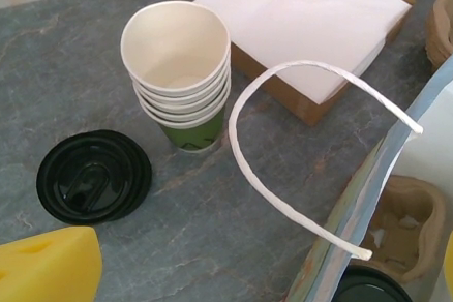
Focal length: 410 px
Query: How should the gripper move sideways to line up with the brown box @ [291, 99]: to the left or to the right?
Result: right
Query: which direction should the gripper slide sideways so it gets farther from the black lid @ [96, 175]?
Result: right
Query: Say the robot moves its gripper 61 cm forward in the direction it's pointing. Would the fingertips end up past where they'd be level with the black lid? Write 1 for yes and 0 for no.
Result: 1
